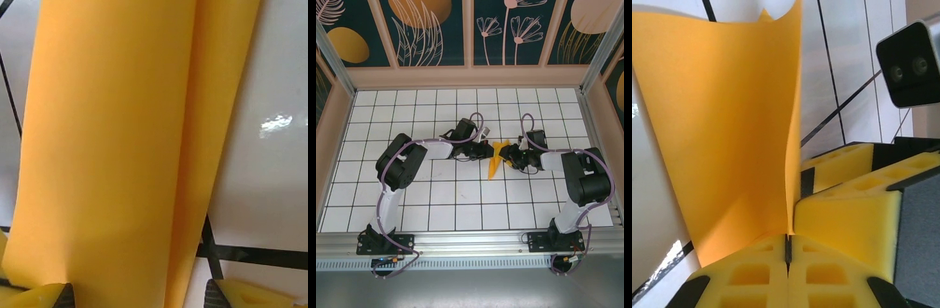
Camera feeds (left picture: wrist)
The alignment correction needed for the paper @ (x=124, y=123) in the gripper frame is 4 mm left and 43 mm up.
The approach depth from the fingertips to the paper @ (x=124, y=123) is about 11 mm.
